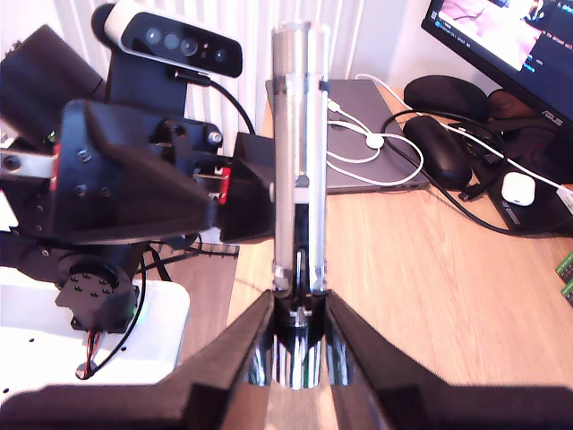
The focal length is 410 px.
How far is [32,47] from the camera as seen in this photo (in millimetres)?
224

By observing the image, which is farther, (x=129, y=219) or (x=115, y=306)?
(x=115, y=306)

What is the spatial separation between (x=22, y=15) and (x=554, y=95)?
1.035 metres

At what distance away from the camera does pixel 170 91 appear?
0.232 meters

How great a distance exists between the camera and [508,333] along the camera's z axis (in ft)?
1.612

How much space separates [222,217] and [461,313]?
39.6 cm

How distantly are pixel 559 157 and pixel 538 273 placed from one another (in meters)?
0.256

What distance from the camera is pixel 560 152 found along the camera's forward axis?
2.287 ft

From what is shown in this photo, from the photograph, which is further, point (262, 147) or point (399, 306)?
point (399, 306)

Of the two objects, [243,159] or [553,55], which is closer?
[243,159]

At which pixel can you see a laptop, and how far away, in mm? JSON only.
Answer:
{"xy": [358, 144], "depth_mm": 706}

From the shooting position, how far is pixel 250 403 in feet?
0.304

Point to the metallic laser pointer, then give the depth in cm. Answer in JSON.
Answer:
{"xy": [297, 144], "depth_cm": 11.6}

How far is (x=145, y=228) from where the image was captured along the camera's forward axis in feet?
0.541

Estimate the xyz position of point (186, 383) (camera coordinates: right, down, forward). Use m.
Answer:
(-0.020, 0.032, 0.077)

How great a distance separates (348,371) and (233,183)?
0.465 feet

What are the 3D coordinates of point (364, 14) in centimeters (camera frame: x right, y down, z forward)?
(14.8, -40.7, 83.2)

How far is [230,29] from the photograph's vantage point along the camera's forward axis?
0.854m

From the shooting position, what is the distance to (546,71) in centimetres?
59.1
